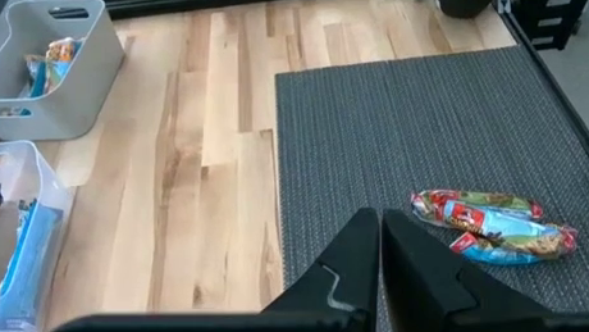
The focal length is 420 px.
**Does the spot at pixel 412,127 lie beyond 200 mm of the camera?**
Yes.

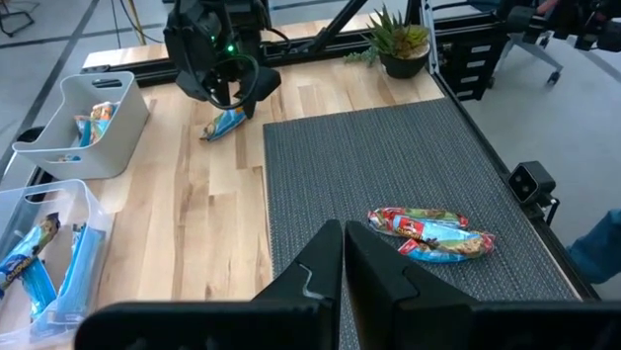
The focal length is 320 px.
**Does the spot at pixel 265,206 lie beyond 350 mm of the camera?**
Yes.

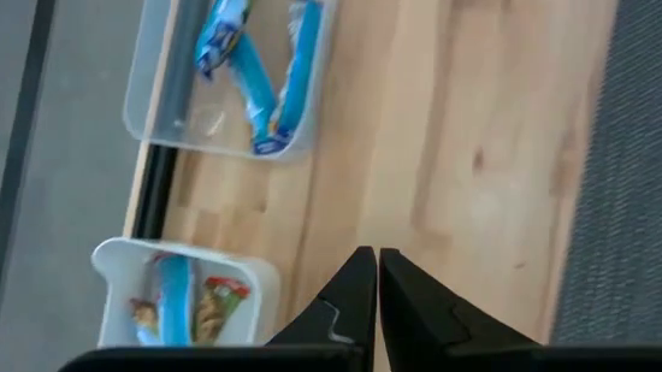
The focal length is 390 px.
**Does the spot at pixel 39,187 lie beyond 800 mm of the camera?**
Yes.

